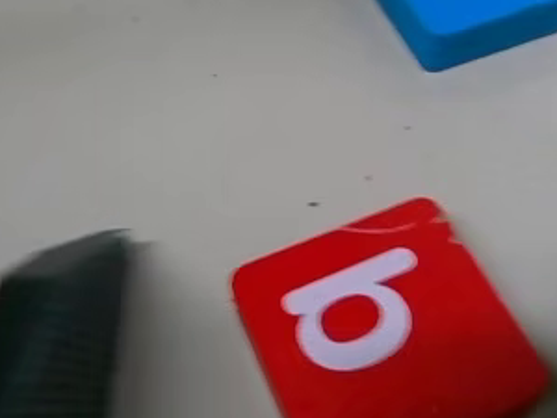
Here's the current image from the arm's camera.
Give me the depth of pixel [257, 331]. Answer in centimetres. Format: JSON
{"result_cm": 9.4}

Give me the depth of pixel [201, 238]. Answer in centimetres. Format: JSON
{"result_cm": 10.5}

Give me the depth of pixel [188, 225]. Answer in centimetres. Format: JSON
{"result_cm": 10.7}

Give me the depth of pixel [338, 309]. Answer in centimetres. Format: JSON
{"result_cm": 9.5}

